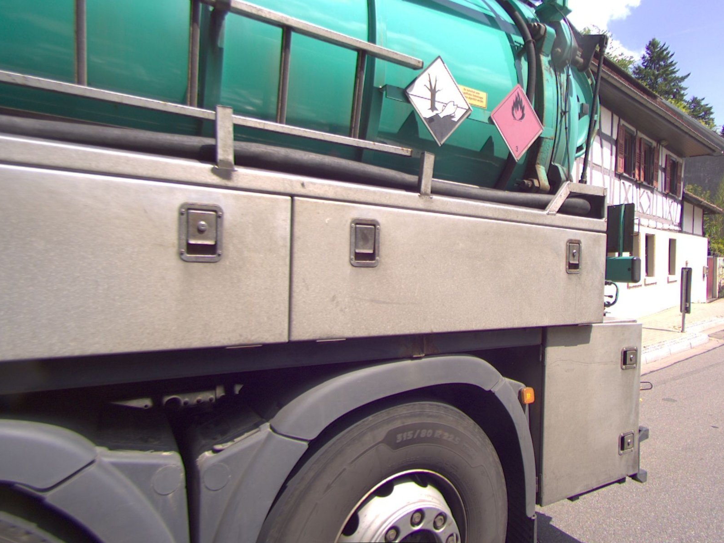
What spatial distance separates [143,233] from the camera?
48.5 inches

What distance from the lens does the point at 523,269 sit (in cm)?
176

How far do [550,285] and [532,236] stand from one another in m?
0.20

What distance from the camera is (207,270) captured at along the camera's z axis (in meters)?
1.30

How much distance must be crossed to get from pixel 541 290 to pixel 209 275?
1175 millimetres

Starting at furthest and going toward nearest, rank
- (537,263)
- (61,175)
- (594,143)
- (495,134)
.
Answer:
(594,143)
(495,134)
(537,263)
(61,175)

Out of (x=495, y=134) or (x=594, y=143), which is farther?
(x=594, y=143)

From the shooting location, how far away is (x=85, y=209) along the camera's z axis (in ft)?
3.86

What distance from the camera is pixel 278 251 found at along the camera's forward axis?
1.43 meters

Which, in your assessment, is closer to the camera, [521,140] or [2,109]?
[2,109]

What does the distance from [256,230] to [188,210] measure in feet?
0.65

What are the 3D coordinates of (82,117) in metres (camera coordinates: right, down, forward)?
(-0.71, -0.37, 1.19)

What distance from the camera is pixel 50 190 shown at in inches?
45.1

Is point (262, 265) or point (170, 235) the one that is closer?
point (170, 235)

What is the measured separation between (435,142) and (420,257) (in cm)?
80

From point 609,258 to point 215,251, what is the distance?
1743 mm

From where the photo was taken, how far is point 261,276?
1386mm

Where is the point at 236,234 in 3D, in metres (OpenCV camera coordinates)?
(-0.37, -0.11, 1.38)

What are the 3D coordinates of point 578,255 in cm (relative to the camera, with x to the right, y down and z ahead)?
(94, -7, 187)

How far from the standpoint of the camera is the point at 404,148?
1.76m

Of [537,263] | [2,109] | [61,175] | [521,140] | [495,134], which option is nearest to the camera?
[61,175]

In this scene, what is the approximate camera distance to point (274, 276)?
1394 mm

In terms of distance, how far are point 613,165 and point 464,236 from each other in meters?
1.41
